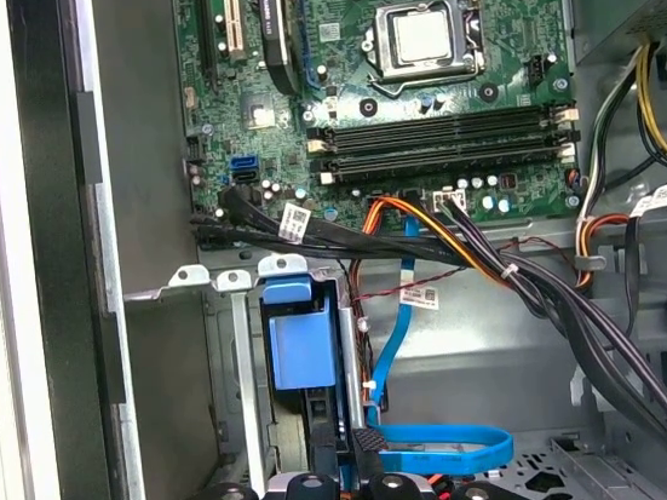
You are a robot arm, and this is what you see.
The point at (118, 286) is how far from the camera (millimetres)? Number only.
163

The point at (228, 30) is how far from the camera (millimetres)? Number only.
306

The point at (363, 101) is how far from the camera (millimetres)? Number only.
310

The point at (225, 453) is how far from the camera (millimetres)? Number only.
315

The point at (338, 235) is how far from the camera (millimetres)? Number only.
242

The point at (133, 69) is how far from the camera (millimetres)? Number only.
231

